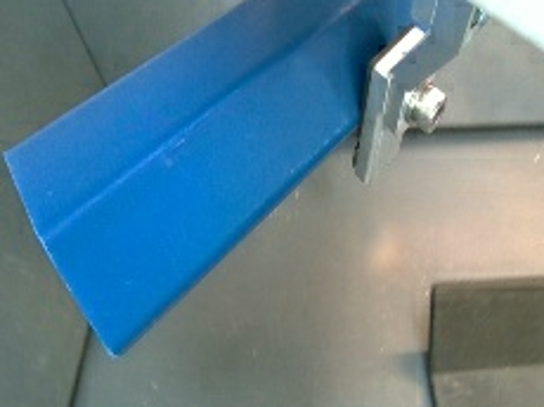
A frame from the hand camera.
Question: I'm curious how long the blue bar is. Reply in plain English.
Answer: 11.3 cm.

